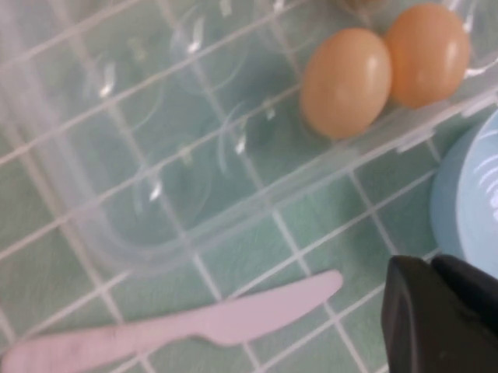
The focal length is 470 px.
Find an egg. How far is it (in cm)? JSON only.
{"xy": [346, 81], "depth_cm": 22.9}
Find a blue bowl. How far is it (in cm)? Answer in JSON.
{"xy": [476, 196], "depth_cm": 28.4}
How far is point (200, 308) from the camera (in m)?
0.260
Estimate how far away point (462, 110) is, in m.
0.287
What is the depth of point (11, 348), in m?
0.254
